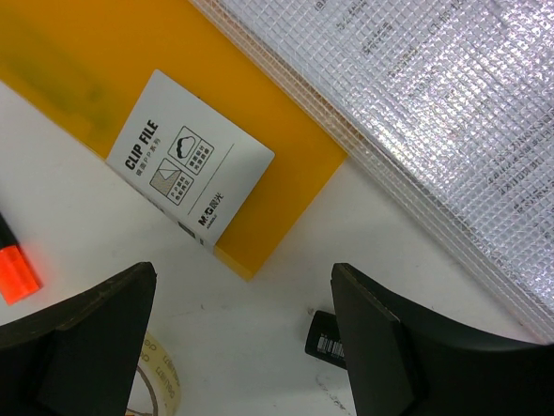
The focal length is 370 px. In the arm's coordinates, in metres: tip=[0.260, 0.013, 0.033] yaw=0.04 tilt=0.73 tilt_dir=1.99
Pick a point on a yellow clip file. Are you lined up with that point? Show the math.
Yellow clip file: pixel (142, 94)
Going straight down, the gripper lands at: (265, 250)
Offset right in the image ≈ -0.058 m
Offset up in the image ≈ 0.074 m
Image right, in the arm's axes = (cos(yaw), sin(yaw)) = (cos(0.04), sin(0.04)) = (0.999, 0.040)
Image up, in the arm's axes = (-sin(yaw), cos(yaw)) = (-0.040, 0.999)
Move = offset right × image right + offset up × image up = -0.058 × (0.999, 0.040) + 0.074 × (-0.040, 0.999) = (-0.061, 0.072) m
New position = tip + move = (0.260, 0.013) + (-0.061, 0.072) = (0.199, 0.085) m
Distance to move = √((-0.061)² + 0.072²) = 0.094 m
Lined up (within 0.02 m)? 0.094 ≥ 0.02, so no
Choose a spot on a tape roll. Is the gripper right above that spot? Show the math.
Tape roll: pixel (155, 395)
Going straight down, the gripper lands at: (265, 250)
Offset right in the image ≈ -0.063 m
Offset up in the image ≈ -0.090 m
Image right, in the arm's axes = (cos(yaw), sin(yaw)) = (cos(0.04), sin(0.04)) = (0.999, 0.040)
Image up, in the arm's axes = (-sin(yaw), cos(yaw)) = (-0.040, 0.999)
Move = offset right × image right + offset up × image up = -0.063 × (0.999, 0.040) + (-0.090) × (-0.040, 0.999) = (-0.059, -0.092) m
New position = tip + move = (0.260, 0.013) + (-0.059, -0.092) = (0.201, -0.079) m
Distance to move = √((-0.059)² + (-0.092)²) = 0.109 m
Lined up (within 0.02 m)? 0.109 ≥ 0.02, so no
